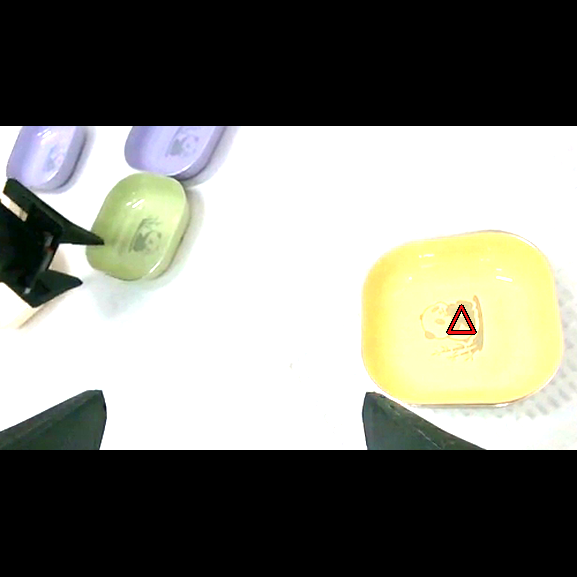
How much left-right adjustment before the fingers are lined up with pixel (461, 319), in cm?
right by 18.2
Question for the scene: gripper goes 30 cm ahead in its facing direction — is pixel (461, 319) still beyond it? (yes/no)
No.
